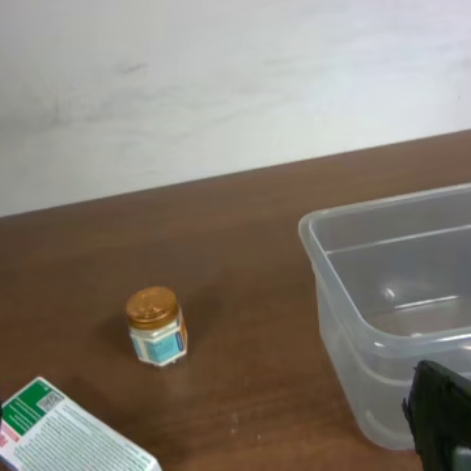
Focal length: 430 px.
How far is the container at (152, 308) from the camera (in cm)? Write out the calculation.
Actual size: about 6.2 cm
Edges: (147, 288), (165, 365)
Apparent size = sqrt((165 - 147)^2 + (365 - 288)^2) = 79 px
Distance = focal length * actual size / apparent size = 430 * 6.2 / 79 = 33.7 cm
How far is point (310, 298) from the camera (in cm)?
37.6
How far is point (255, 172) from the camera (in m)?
0.626
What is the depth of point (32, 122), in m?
0.574
